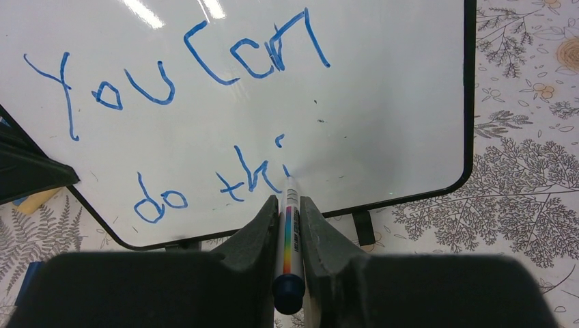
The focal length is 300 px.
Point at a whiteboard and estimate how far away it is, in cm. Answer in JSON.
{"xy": [186, 97], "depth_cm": 19.1}
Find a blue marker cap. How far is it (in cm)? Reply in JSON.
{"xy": [288, 290], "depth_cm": 8.5}
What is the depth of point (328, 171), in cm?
21.8
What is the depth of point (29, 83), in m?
0.188
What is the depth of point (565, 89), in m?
0.264
